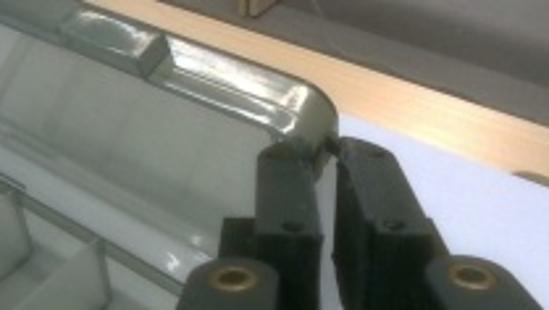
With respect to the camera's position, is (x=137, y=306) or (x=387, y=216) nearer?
(x=387, y=216)

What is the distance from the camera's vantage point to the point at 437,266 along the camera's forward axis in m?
0.070

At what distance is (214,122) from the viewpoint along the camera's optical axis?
4.79 inches

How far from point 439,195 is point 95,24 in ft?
0.785

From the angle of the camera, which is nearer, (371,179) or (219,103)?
(371,179)

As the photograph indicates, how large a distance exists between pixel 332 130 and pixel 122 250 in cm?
14.5

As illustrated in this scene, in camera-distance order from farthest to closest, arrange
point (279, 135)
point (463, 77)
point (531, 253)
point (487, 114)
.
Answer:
point (463, 77) > point (487, 114) > point (531, 253) > point (279, 135)

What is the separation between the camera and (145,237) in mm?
227

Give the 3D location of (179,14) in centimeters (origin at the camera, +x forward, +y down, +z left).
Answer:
(50.6, -12.5, 8.4)

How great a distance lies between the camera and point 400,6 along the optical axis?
1.965 m

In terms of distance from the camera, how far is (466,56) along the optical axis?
1747 mm

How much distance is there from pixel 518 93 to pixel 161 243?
1590 millimetres

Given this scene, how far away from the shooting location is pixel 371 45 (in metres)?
1.739

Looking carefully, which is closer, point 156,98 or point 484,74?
point 156,98

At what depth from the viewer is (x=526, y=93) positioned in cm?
162.3

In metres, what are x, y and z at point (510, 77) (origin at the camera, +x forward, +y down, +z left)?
(1.673, -0.227, -0.692)

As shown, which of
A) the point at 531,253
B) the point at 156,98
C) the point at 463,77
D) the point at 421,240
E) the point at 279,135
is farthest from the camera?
the point at 463,77

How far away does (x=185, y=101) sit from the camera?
0.411 ft

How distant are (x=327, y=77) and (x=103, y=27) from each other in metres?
0.327

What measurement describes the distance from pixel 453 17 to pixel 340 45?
0.488m

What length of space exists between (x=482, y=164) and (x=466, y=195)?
0.033 meters

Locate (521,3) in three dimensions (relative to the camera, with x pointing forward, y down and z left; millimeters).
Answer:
(2069, -549, -896)

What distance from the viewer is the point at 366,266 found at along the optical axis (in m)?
0.076
